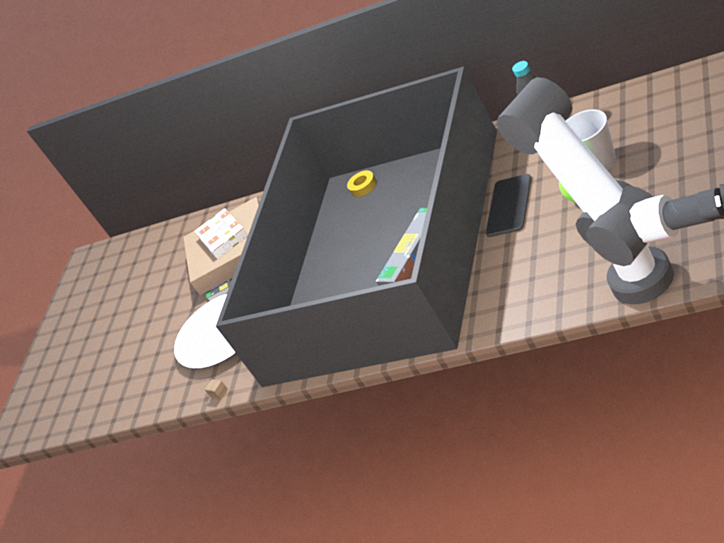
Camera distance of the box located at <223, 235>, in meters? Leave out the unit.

2.8

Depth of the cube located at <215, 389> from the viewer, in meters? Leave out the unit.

2.5

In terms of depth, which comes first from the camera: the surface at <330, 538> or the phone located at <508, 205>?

phone located at <508, 205>

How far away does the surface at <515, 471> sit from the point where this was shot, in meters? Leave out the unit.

2.9

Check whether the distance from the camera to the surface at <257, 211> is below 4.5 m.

Yes

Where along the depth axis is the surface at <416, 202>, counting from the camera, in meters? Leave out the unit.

2.7

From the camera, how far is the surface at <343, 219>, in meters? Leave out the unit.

2.7

